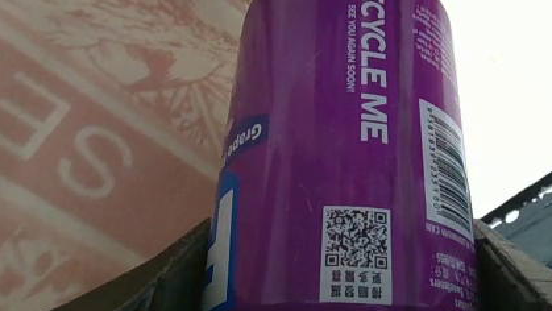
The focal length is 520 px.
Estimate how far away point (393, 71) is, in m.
0.119
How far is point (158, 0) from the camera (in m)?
0.195
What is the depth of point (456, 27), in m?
0.240
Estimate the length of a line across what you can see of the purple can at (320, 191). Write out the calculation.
True size ~ 5.8 cm
Edges: (218, 191), (469, 191)
Size in the image = 469 - 218 = 251 px
